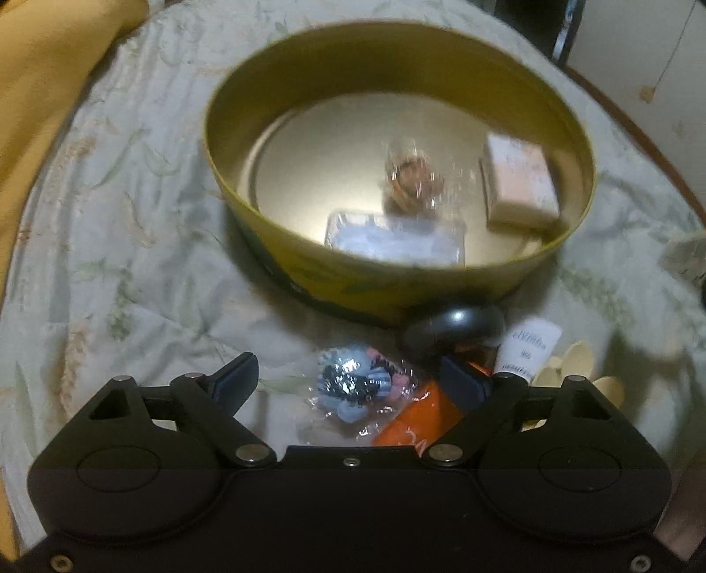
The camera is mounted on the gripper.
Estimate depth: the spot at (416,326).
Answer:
About 162 millimetres
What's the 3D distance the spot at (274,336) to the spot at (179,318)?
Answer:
About 67 millimetres
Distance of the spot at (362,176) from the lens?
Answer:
About 258 millimetres
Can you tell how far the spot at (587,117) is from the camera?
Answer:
About 305 millimetres
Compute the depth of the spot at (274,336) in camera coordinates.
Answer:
About 197 millimetres
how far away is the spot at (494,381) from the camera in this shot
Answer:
About 98 millimetres
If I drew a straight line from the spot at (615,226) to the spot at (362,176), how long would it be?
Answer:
About 240 millimetres
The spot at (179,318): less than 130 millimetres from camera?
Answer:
No
